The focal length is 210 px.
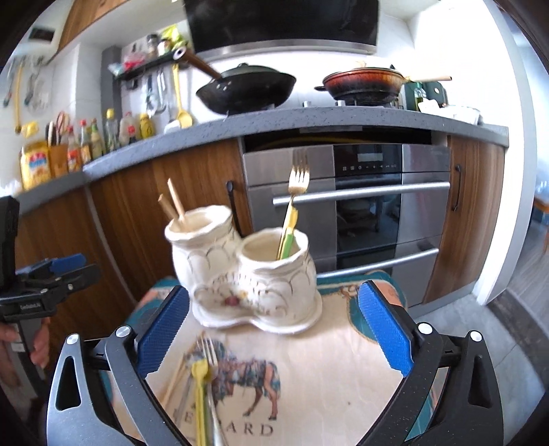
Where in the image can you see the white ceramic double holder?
(247, 271)

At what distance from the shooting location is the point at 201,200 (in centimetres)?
46.7

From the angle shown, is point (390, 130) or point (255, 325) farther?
point (390, 130)

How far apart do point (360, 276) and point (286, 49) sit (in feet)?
3.35

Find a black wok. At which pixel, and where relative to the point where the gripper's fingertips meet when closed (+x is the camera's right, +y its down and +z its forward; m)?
(247, 89), offset (-0.082, -0.445, 0.402)

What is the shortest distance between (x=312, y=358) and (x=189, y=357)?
15.6 centimetres

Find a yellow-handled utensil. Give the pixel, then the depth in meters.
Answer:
(199,394), 0.167 meters

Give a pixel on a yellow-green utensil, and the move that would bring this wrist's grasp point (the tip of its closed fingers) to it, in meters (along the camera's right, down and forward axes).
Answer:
(288, 233), offset (0.015, -0.028, 0.122)

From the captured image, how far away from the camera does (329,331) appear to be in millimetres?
240

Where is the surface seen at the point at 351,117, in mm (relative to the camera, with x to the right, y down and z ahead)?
(160, -228, 381)

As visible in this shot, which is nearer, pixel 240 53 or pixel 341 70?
pixel 240 53

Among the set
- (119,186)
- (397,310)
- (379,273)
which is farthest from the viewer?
(119,186)

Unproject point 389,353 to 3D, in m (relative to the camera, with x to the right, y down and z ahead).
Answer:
(0.048, 0.053, 0.067)

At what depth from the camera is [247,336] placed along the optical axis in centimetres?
25.1

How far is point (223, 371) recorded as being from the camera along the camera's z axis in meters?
0.20

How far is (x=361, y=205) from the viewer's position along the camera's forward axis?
491 mm

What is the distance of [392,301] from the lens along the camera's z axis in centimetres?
26.5

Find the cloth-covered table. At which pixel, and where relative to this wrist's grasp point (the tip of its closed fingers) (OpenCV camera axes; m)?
(336, 359), offset (0.069, 0.115, 0.070)

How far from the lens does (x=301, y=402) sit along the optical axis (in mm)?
157

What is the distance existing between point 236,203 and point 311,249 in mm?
220

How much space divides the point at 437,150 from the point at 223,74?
64.8 centimetres

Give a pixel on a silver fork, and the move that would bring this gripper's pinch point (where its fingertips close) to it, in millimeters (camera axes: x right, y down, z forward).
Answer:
[207, 347], offset (-90, 123, 107)

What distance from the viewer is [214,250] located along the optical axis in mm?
217
